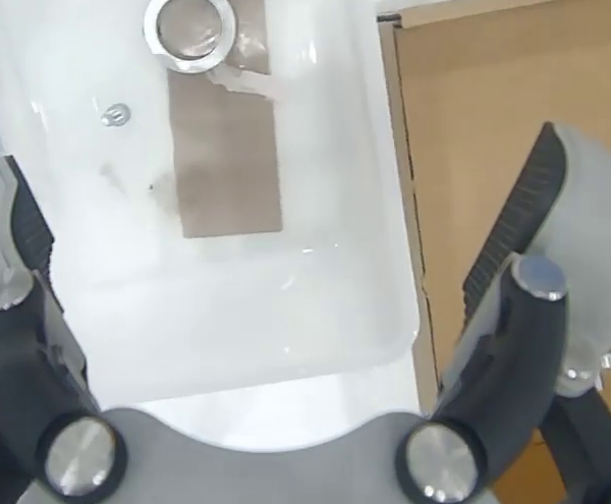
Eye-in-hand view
Camera-to-small bolt @ (116, 115) range in metres? Return JSON. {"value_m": 0.266}
Which is further off, the point at (368, 47) or the grey strip @ (218, 124)? Return JSON. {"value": "grey strip @ (218, 124)"}
How much distance lies between the grey strip @ (218, 124) and the point at (250, 316), point to point in metres? Return JSON. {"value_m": 0.128}
Camera-to-point at (322, 242) range in metres? Return JSON. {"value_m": 0.318}
The point at (250, 316) or the point at (288, 116), which one's closer? Return JSON. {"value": "point at (288, 116)"}
Under 0.6 metres from the camera, the point at (87, 78)? Return JSON. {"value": true}
